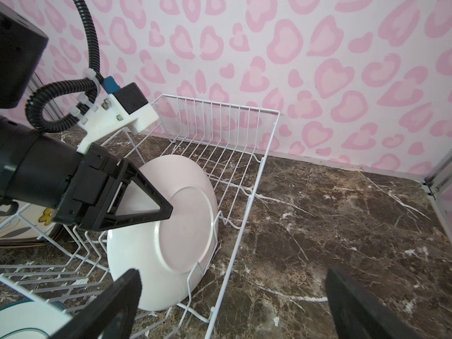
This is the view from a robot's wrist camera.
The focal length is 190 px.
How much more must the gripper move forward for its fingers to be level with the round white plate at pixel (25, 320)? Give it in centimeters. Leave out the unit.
8.9
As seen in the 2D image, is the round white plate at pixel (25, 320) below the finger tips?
yes
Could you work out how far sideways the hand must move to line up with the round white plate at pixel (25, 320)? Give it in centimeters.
left: 30.0
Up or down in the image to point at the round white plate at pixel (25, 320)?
down
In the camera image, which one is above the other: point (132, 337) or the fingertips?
the fingertips
